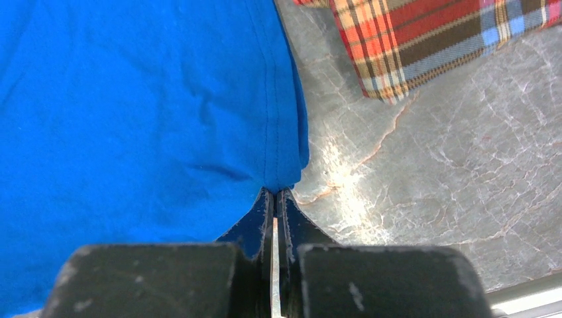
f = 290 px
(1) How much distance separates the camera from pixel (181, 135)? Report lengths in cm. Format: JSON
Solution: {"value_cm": 20.8}
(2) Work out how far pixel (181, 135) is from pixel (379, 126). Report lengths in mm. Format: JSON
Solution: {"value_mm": 142}
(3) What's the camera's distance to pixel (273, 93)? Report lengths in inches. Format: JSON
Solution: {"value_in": 7.8}
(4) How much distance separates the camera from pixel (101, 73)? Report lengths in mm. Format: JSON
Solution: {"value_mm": 207}
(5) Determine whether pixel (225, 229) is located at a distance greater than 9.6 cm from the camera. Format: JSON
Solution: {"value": true}
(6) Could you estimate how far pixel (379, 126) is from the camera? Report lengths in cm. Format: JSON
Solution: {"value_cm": 20.1}
